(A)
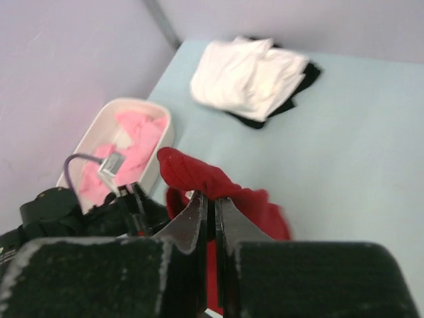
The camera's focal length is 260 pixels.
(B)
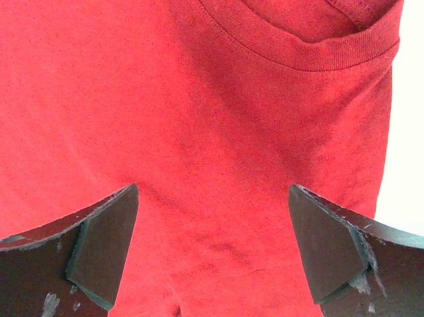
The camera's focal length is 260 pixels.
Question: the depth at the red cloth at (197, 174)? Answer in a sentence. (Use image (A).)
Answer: The red cloth at (197, 174) lies at roughly 13.5 cm from the camera.

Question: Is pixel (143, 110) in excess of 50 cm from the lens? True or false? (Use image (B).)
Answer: False.

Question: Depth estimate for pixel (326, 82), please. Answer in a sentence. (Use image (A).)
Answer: Seen from the camera, pixel (326, 82) lies at a depth of 64.9 cm.

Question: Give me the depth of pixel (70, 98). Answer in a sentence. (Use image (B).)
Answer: Relative to the camera, pixel (70, 98) sits at a depth of 21.3 cm.

